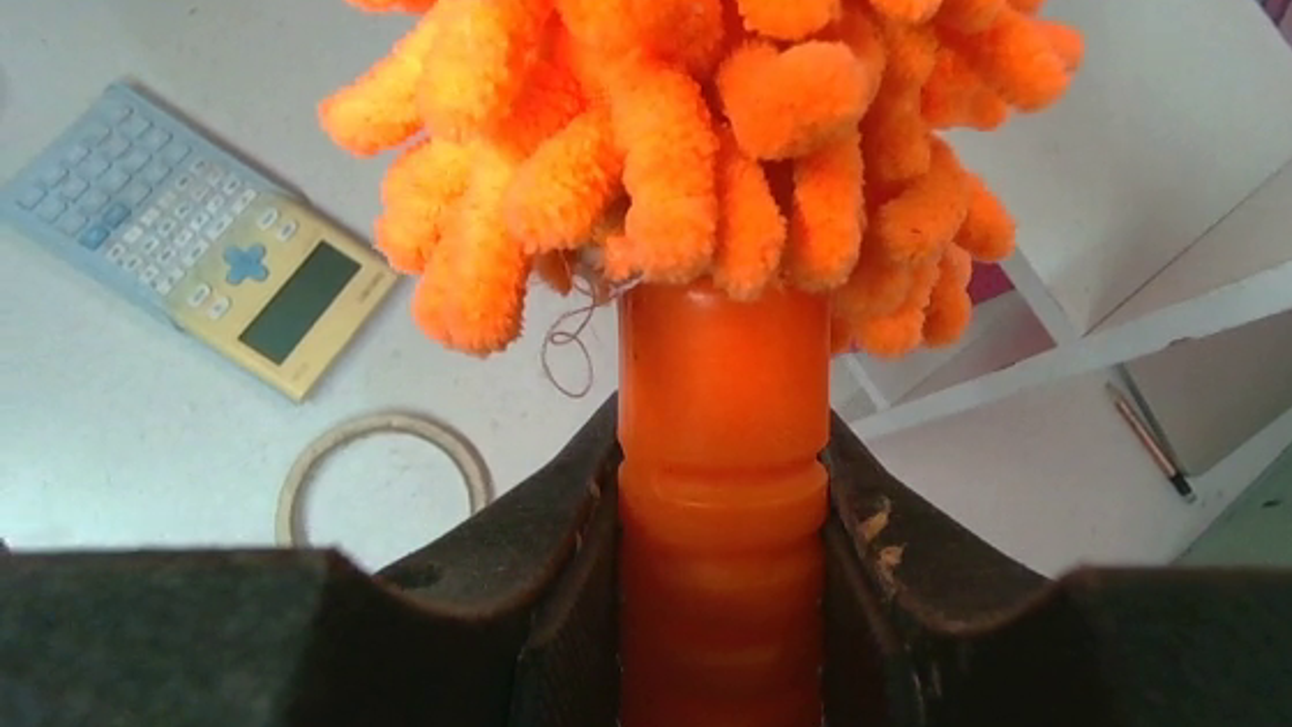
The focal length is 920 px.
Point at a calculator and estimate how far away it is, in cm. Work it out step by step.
Location: (130, 195)
Edge pixels: (53, 142), (348, 341)
Span in the image = √((348 − 53)² + (341 − 142)²) = 356 px
True span ≈ 16.0 cm
Distance = focal length × true span / span in the image = 920 × 16.0 / 356 = 41.3 cm
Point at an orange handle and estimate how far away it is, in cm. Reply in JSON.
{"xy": [725, 379], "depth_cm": 10.1}
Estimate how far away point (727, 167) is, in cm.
8.8
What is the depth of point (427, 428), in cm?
43.7
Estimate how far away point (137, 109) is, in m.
0.43
